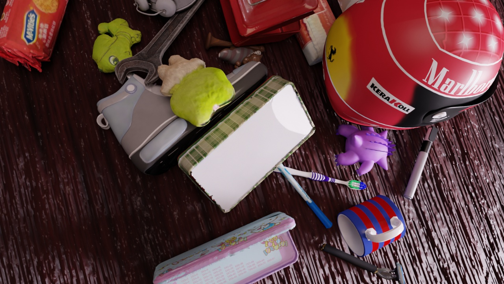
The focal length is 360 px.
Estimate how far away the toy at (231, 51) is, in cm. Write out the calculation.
Opposite edges: (205, 45), (261, 60)
True size parallel to the image plane ≈ 9.8 cm
Size in pixels = sqrt((261 - 205)^2 + (60 - 45)^2) = 58 px
Depth = focal length * true size / size in pixels = 360 * 9.8 / 58 = 60.8 cm
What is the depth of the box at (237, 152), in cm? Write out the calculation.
Opposite edges: (196, 186), (299, 94)
True size parallel to the image plane ≈ 21.0 cm
Size in pixels = sqrt((299 - 196)^2 + (186 - 94)^2) = 138 px
Depth = focal length * true size / size in pixels = 360 * 21.0 / 138 = 54.8 cm
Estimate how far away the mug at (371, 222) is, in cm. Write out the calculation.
Opposite edges: (343, 238), (399, 210)
True size parallel to the image plane ≈ 9.8 cm
Size in pixels = sqrt((399 - 343)^2 + (238 - 210)^2) = 63 px
Depth = focal length * true size / size in pixels = 360 * 9.8 / 63 = 56.0 cm
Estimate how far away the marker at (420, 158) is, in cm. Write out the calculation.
Opposite edges: (434, 126), (407, 198)
True size parallel to the image plane ≈ 13.7 cm
Size in pixels = sqrt((434 - 407)^2 + (198 - 126)^2) = 77 px
Depth = focal length * true size / size in pixels = 360 * 13.7 / 77 = 64.1 cm
